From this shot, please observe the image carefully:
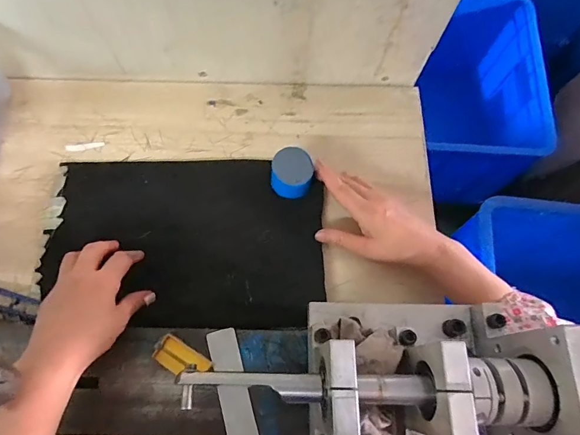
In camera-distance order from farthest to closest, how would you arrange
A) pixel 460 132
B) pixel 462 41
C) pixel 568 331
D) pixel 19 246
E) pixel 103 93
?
1. pixel 460 132
2. pixel 462 41
3. pixel 103 93
4. pixel 19 246
5. pixel 568 331

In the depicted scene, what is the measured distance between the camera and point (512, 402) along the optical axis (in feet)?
0.79

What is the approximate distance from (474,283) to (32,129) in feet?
1.83

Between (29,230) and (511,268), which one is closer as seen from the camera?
(29,230)

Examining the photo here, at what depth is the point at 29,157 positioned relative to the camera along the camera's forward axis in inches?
18.39

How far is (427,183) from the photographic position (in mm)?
492

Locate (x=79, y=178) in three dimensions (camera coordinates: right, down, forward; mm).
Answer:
(-259, -46, 457)

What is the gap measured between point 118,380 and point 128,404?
0.02 meters

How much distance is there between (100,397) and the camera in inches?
12.97

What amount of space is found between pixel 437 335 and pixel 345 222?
0.17 meters

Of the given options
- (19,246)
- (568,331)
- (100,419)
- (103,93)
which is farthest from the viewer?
(103,93)

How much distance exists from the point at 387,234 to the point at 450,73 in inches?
38.30

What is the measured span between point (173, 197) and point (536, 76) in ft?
2.70

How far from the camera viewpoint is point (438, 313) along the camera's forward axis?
1.131 ft

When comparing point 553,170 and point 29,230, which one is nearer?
point 29,230

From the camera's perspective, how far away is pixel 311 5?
1.443 feet

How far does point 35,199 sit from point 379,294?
0.42 m

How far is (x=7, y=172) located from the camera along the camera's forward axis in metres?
0.46

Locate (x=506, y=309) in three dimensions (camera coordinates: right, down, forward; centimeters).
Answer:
(20.5, 8.9, 36.8)

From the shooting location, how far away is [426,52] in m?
0.51

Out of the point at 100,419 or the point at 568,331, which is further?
the point at 100,419

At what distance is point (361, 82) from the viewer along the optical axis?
0.55 meters

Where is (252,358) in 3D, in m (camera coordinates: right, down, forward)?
(-0.037, 0.138, 0.353)
